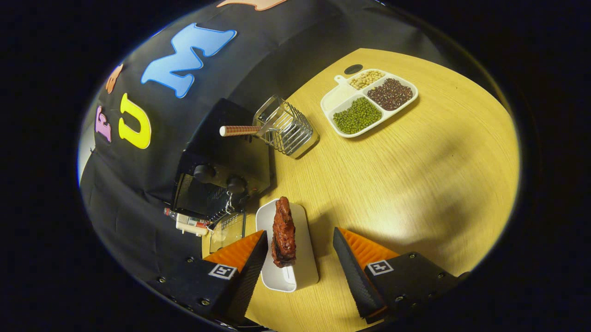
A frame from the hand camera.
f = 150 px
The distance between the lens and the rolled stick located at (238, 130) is 17.5 centimeters.
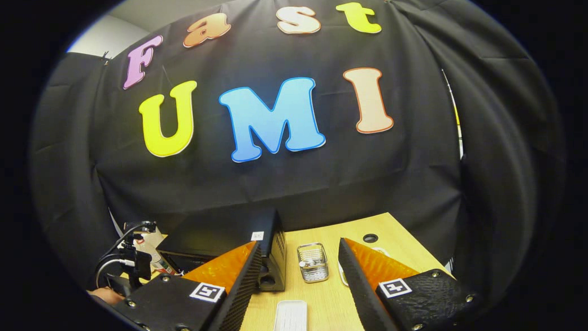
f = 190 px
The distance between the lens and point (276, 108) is 56.2 centimeters.
